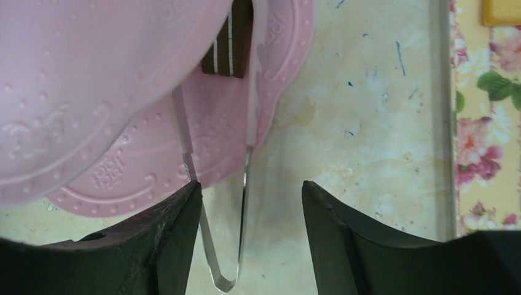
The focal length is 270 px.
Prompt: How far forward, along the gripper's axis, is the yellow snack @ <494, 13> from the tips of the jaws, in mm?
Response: approx. 94 mm

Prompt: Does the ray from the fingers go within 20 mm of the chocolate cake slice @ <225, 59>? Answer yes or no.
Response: no

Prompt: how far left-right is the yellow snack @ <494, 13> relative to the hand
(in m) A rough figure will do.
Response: 0.15 m to the right

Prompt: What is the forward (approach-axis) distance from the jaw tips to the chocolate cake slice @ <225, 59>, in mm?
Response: approx. 82 mm

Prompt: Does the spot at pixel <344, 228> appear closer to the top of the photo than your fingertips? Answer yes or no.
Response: no

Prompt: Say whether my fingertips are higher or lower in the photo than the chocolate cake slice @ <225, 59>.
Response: lower

